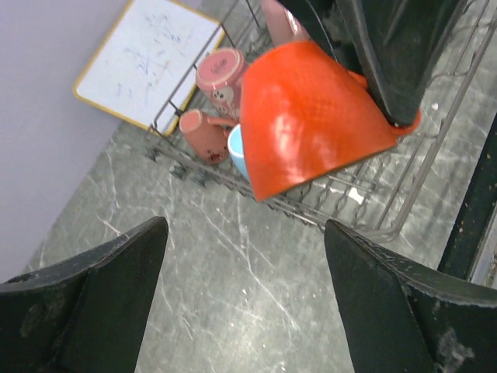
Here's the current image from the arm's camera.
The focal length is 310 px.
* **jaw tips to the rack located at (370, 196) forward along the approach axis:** 7.4 in.
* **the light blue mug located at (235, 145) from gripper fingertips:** 10.9 in.
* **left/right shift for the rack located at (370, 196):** Right by 6.6 in.
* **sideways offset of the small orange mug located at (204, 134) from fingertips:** Left by 3.0 in.
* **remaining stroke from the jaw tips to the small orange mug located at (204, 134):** 12.0 in.
